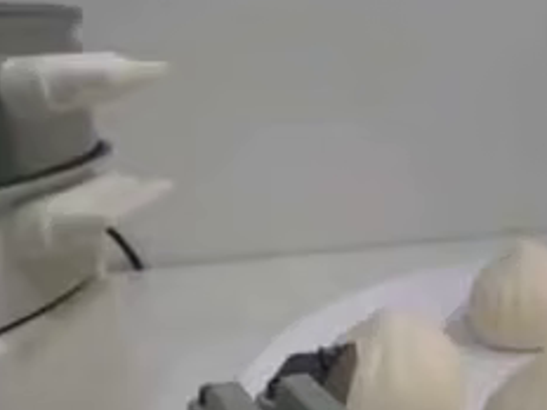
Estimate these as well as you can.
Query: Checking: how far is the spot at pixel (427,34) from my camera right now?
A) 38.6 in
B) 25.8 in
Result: B
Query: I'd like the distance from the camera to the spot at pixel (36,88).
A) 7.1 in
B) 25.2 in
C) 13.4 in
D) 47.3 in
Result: C
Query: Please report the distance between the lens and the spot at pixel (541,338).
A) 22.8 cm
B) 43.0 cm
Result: B
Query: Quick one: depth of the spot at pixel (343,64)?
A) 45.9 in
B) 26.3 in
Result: B
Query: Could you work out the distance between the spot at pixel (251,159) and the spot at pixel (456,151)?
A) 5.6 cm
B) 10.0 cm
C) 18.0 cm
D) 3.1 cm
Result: C
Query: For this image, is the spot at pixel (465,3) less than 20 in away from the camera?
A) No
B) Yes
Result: A
